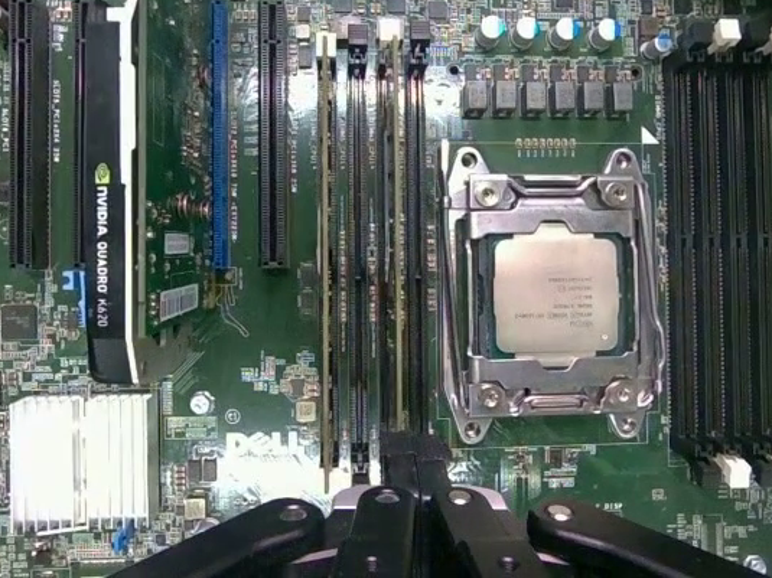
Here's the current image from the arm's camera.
Does the right half of the photo contain less or more of the processor than the left half?
=> More.
Would the test x > width / 2 evaluate to true for the processor?
=> Yes.
